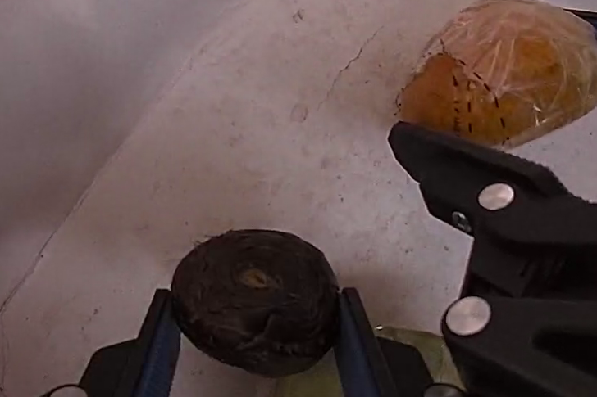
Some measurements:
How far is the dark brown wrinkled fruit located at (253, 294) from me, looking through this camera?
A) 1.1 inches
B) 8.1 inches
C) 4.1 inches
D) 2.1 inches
C
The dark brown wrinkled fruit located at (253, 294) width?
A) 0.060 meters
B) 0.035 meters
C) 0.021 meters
B
